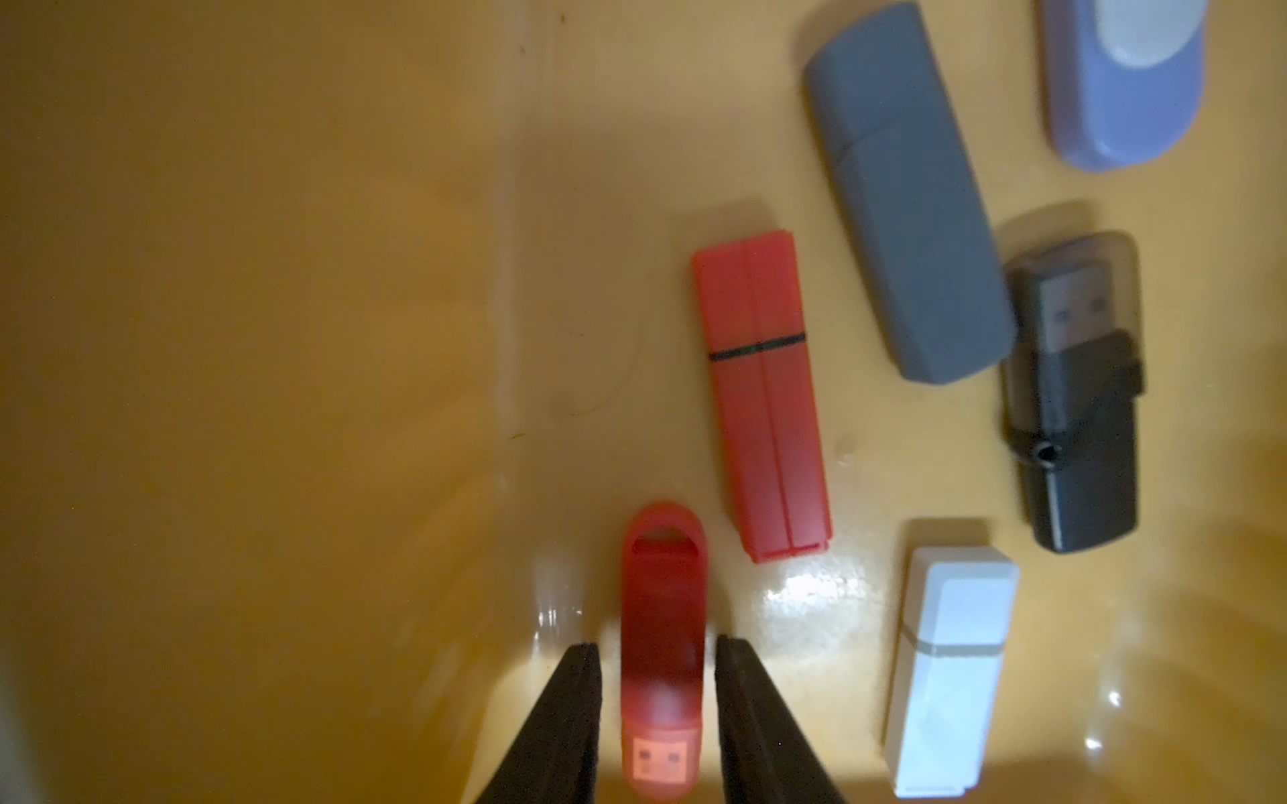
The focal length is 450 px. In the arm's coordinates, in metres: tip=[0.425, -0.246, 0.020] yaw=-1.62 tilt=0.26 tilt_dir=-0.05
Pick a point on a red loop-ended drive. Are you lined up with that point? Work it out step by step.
Red loop-ended drive: at (660, 626)
Spot straight below the gripper: (650, 659)
Gap right in the picture: about 0.003 m
Gap up in the picture: about 0.008 m
Picture right, in the arm's axes = (cos(yaw), sin(yaw)) = (cos(-1.62), sin(-1.62)) = (-0.049, -0.999)
Picture up, in the arm's axes = (-sin(yaw), cos(yaw)) = (0.999, -0.049)
Move = gap right * picture right + gap up * picture up = 0.003 * (-0.049, -0.999) + 0.008 * (0.999, -0.049) = (0.008, -0.003) m
Goal = tip + move = (0.425, -0.246) + (0.008, -0.003) = (0.433, -0.249) m
Distance to move = sqrt(0.008^2 + (-0.003)^2) = 0.009 m
Lined up (within 0.02 m)? 0.009 < 0.02, so yes
